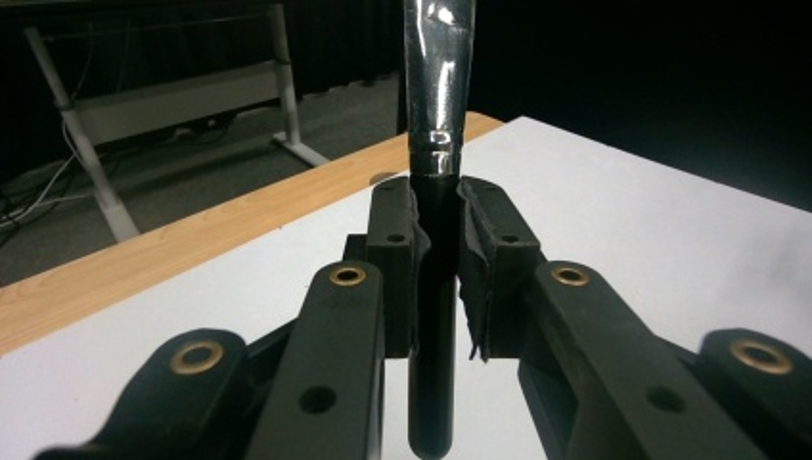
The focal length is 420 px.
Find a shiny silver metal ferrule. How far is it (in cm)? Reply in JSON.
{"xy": [429, 150], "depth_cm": 9.1}
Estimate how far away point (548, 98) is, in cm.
91.6
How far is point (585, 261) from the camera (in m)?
0.352
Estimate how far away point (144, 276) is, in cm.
34.0
